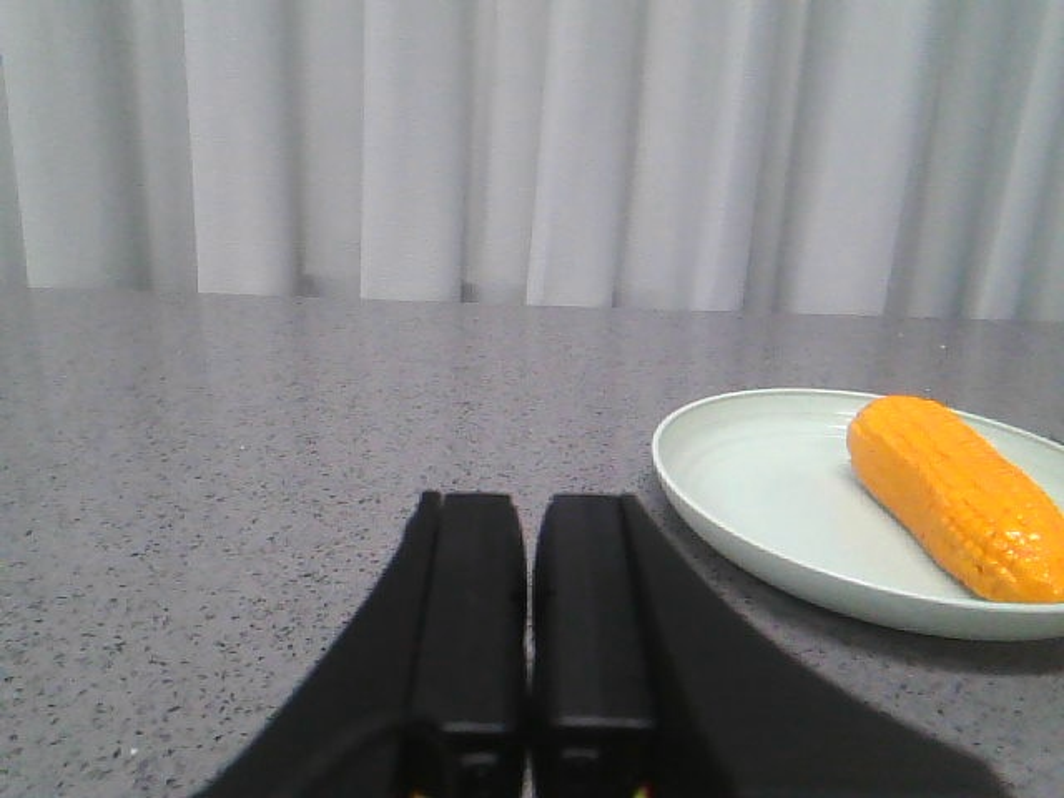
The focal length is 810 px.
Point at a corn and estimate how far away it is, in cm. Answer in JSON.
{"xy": [976, 514], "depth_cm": 30.0}
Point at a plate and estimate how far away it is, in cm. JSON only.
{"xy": [752, 464], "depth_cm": 39.8}
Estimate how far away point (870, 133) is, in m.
0.676
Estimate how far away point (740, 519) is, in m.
0.347
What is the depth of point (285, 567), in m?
0.307
